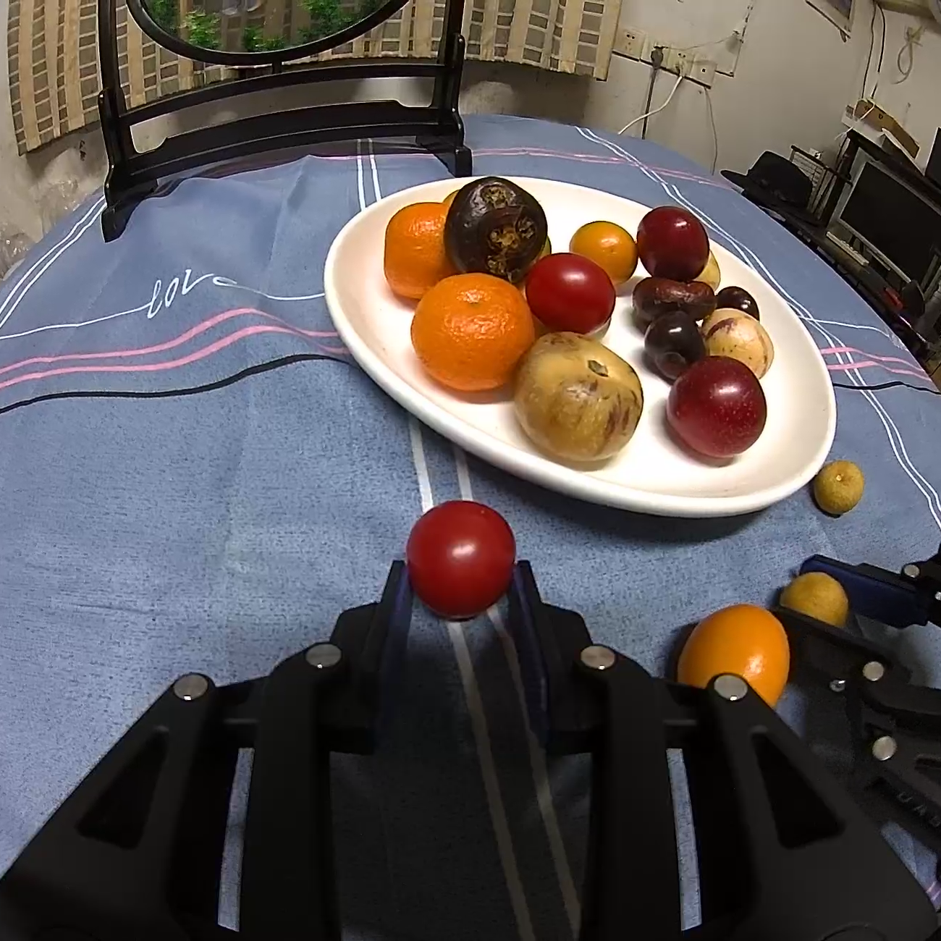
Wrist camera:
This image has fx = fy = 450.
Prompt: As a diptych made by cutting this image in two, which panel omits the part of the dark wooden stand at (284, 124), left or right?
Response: Right.

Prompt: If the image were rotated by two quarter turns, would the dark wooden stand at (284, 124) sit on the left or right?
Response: Right.

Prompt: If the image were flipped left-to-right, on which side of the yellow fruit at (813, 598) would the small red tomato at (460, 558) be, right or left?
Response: Right.

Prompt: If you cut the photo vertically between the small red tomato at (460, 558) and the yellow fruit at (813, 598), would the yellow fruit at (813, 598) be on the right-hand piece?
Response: Yes.

